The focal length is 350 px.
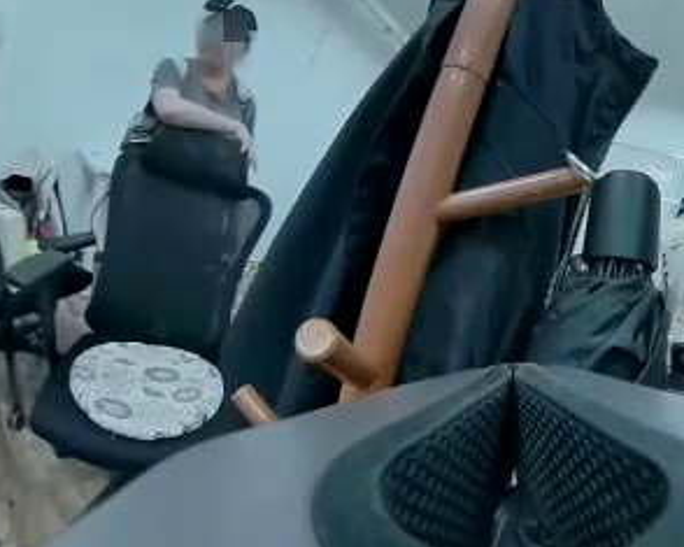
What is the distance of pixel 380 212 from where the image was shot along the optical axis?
0.258 meters

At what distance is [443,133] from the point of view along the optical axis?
0.200m

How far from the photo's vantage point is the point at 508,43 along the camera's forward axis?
0.701 feet

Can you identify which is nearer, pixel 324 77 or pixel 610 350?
pixel 610 350

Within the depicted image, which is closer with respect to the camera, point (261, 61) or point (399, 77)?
point (399, 77)

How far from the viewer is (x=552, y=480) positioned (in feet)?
0.263

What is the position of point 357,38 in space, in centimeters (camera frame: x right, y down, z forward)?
(-2.2, -250.3, 343.1)

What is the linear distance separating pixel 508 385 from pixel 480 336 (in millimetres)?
139

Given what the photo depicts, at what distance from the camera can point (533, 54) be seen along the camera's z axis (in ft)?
0.693

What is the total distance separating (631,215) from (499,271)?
0.105 m

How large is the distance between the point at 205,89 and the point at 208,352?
2.958ft

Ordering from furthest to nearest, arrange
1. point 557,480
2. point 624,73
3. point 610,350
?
point 624,73
point 610,350
point 557,480

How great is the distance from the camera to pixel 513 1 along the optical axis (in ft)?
0.575

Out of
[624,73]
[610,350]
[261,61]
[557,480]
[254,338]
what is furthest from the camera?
[261,61]

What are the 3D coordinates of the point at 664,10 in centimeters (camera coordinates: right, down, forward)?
(270.2, -239.6, 166.1)

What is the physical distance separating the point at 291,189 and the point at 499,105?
3462 millimetres

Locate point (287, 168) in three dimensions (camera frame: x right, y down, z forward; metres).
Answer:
(-0.552, -0.964, 3.447)

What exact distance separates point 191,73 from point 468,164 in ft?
4.466

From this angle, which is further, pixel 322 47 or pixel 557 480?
pixel 322 47

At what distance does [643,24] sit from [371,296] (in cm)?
402.8

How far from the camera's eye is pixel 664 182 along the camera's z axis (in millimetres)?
2328

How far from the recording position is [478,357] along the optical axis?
9.05 inches

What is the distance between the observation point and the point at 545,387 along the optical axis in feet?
0.279
